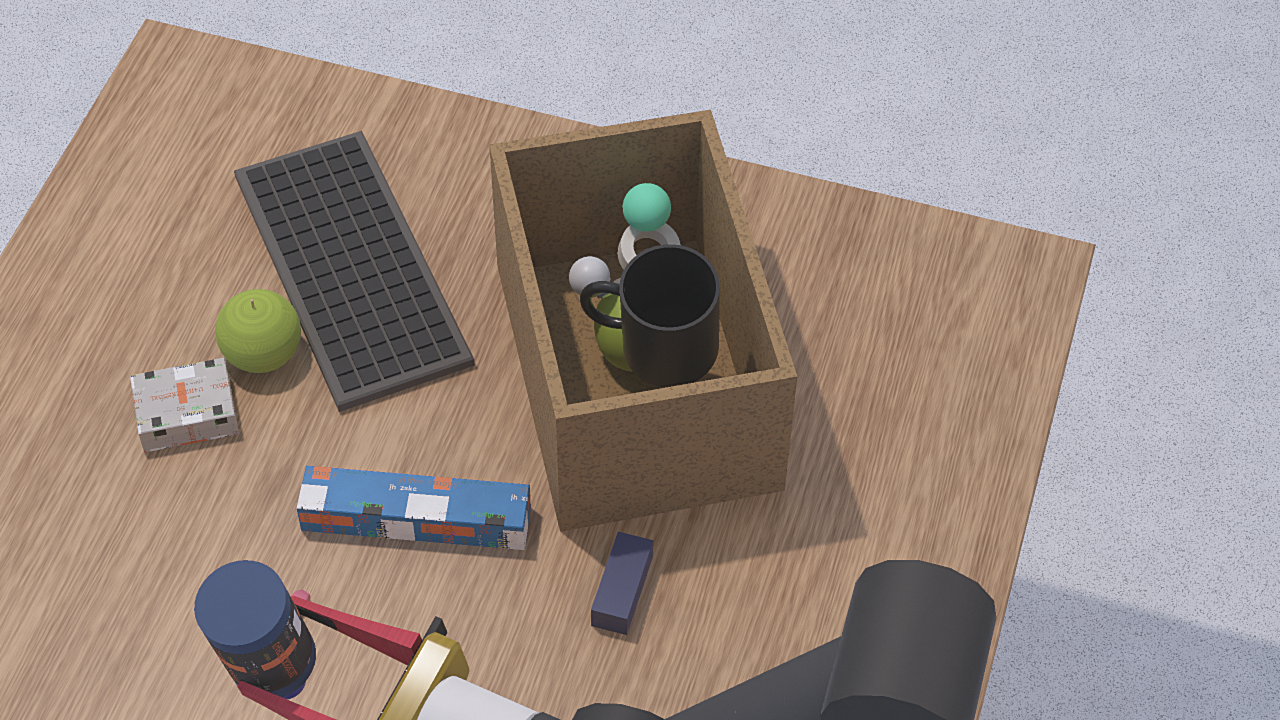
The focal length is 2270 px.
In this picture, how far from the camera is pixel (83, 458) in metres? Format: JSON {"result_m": 2.00}
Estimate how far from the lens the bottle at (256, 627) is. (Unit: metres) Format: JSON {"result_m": 1.54}
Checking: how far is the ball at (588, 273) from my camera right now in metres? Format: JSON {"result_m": 1.98}
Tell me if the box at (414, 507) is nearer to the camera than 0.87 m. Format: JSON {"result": false}
